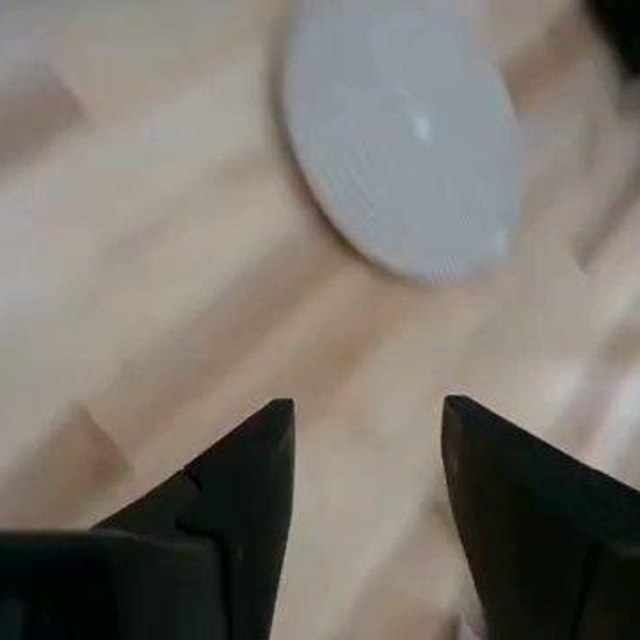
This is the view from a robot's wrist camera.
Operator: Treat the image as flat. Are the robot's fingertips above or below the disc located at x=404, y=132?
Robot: below
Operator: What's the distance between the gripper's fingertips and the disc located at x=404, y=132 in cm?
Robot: 29.0 cm
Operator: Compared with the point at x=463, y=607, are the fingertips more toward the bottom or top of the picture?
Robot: top
